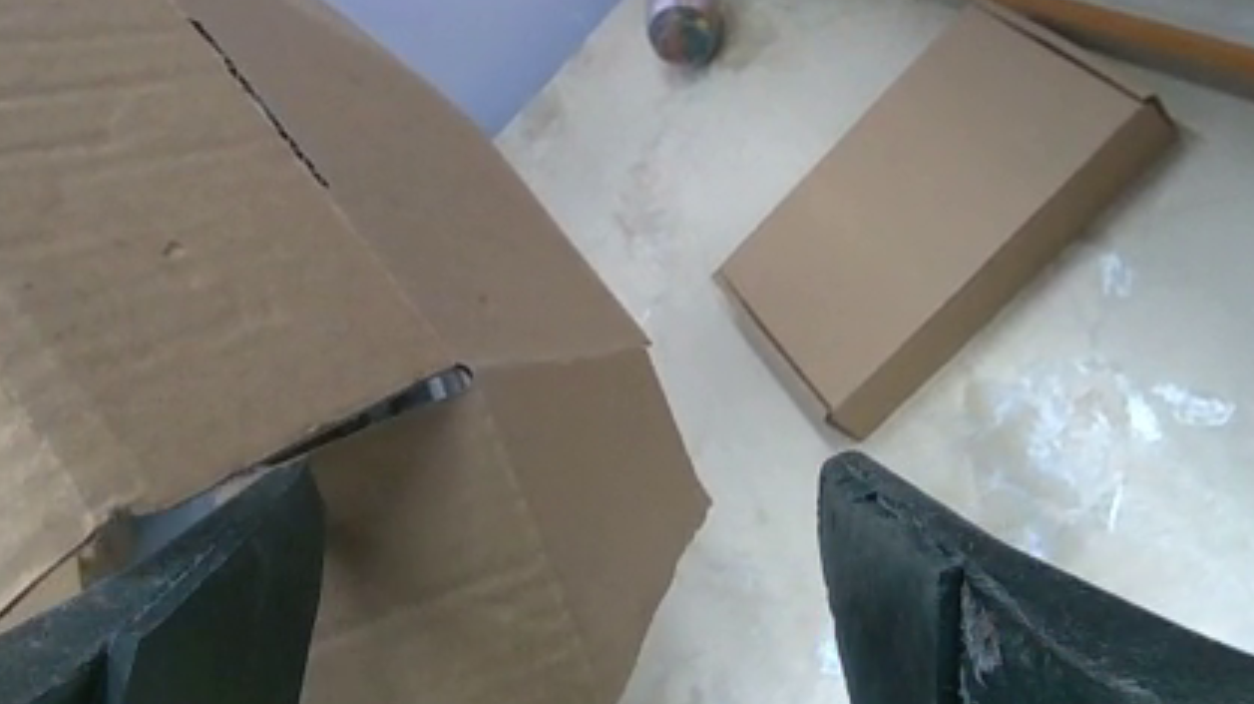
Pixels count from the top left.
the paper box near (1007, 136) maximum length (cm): 20.4
